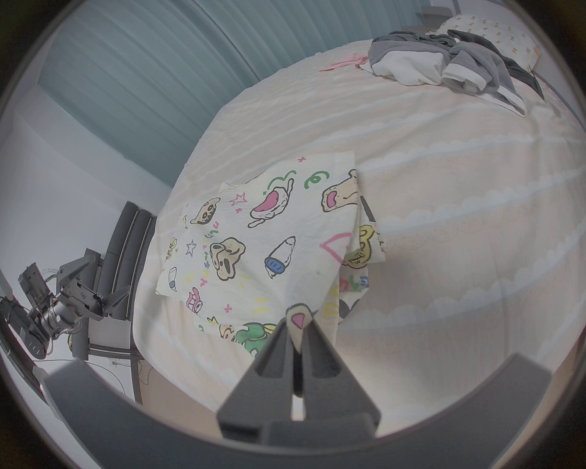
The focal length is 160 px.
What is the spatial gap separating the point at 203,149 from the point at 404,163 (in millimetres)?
704

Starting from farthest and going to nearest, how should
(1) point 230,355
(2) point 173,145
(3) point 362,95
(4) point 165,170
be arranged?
(4) point 165,170 → (2) point 173,145 → (3) point 362,95 → (1) point 230,355

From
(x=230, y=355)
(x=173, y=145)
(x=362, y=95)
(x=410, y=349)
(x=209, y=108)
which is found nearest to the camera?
(x=410, y=349)

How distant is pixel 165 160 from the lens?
1.407m

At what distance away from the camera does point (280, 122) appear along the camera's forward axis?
0.309m

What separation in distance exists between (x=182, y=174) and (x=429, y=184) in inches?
29.99

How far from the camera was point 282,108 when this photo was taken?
34.7cm

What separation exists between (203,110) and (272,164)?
4.980 feet

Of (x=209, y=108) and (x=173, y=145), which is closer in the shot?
(x=209, y=108)

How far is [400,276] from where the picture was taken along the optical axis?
105 mm

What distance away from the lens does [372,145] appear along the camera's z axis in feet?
0.561

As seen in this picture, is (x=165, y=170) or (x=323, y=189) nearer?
(x=323, y=189)

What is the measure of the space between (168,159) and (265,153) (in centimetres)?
191.9

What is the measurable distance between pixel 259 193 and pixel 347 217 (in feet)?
0.306

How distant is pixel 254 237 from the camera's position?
135mm

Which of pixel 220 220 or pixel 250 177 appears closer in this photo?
pixel 220 220

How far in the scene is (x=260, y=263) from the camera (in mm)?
119

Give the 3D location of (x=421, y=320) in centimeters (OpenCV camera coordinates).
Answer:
(9.2, 6.1, 8.5)

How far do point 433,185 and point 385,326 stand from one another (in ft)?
0.441

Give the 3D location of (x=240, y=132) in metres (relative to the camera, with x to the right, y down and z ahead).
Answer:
(-0.153, -0.298, 0.400)

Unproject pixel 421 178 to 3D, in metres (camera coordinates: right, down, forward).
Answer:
(0.129, -0.057, 0.125)

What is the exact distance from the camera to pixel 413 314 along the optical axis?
0.293 ft

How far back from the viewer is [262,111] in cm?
40.2
